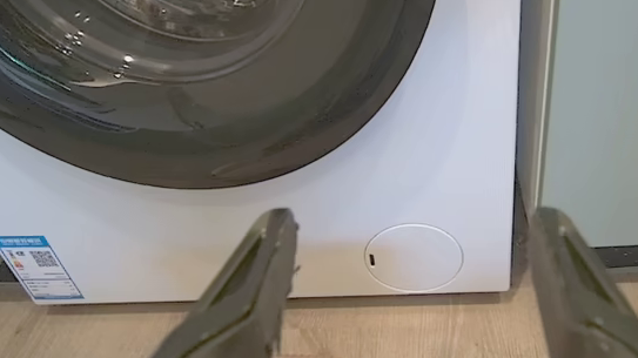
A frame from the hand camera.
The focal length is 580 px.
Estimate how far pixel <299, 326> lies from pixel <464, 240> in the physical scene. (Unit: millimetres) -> Approx. 236 millimetres
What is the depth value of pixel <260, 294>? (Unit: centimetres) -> Approx. 9.1 centimetres
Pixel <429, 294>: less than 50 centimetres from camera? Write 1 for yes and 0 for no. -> 0
